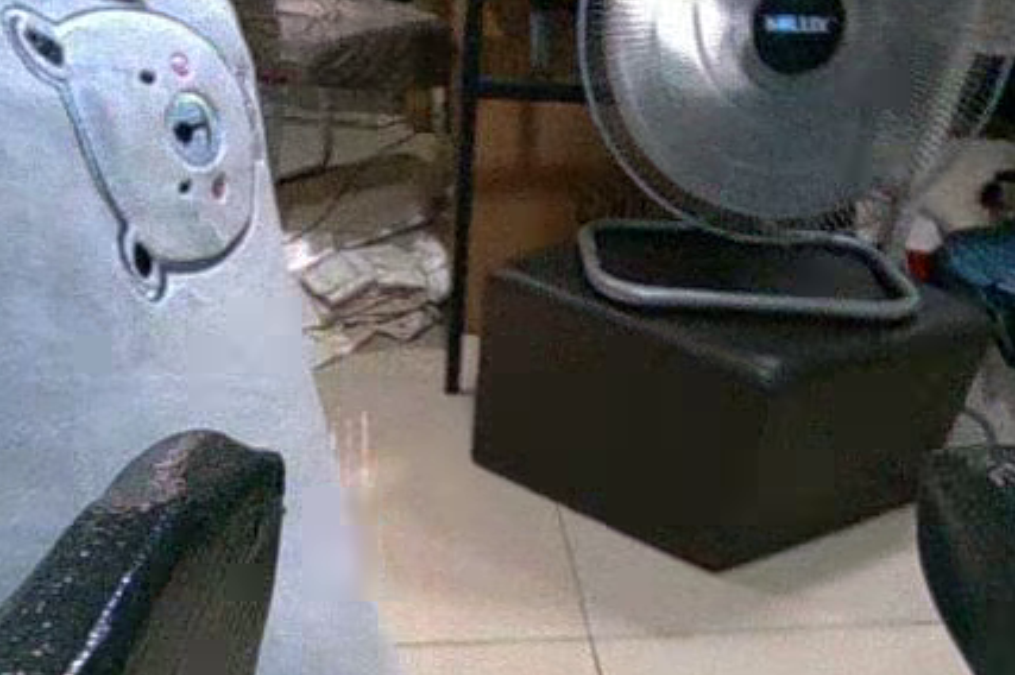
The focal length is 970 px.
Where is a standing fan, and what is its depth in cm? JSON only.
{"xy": [792, 46], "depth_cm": 92.5}
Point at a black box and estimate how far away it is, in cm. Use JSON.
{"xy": [733, 409], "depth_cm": 97.3}
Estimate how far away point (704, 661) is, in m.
1.002
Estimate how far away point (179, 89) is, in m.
0.256
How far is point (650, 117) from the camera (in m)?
0.976
